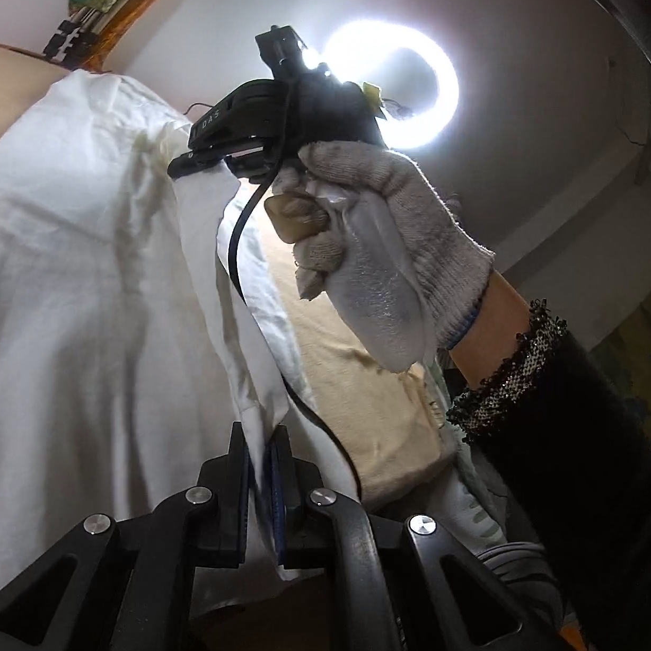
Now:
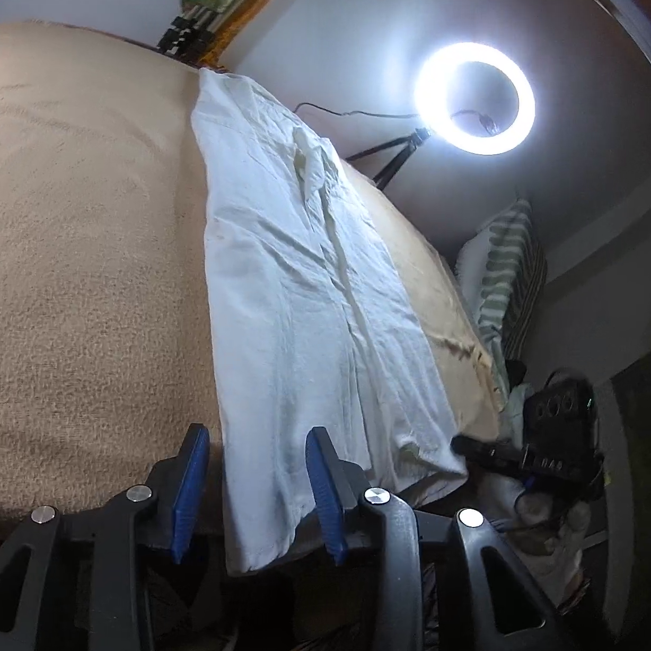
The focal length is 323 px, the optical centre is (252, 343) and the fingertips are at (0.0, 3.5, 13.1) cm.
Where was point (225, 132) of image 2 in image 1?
[48, 119]
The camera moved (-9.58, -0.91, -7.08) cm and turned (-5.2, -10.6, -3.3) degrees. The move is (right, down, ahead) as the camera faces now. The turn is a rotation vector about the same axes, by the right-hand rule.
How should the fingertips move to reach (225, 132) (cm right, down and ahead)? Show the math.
In image 1: (48, 119)
Lens distortion: too large to triangulate
Estimated depth ~ 25.8 cm
Right of the camera ~ -2.6 cm
Down from the camera ~ -19.9 cm
From the fingertips = (right, down, depth) - fingertips = (-2.6, -19.9, 25.8) - (0.0, 3.5, 13.1) = (-2.6, -23.4, 12.7) cm
Between the fingers? no
